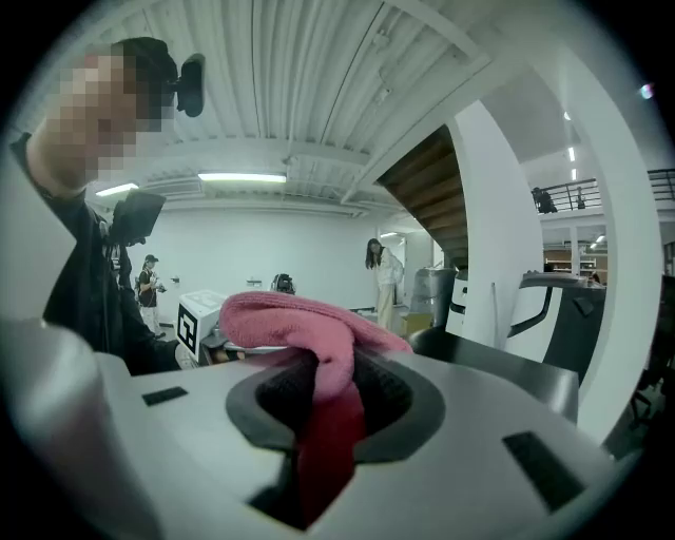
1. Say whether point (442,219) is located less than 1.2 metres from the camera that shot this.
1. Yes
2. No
2.
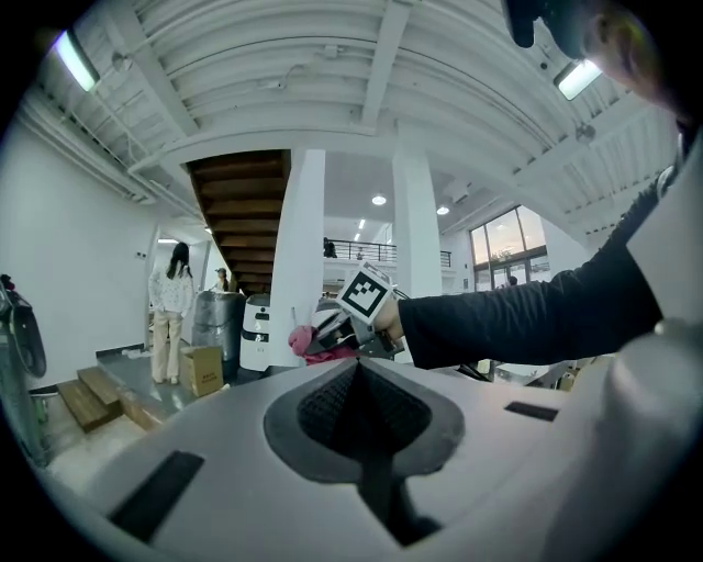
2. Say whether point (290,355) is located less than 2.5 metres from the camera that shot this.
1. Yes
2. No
1.
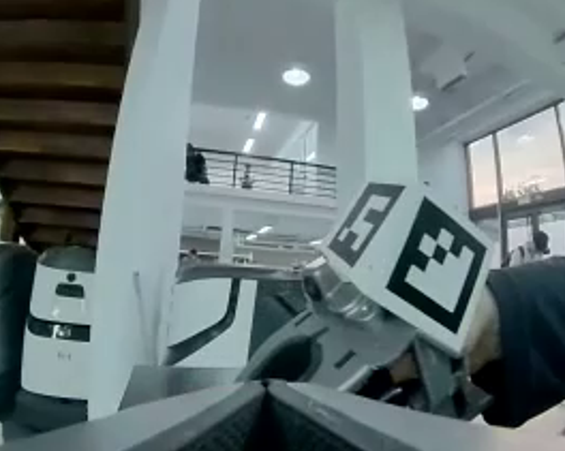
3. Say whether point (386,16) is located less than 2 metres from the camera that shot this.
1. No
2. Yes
2.
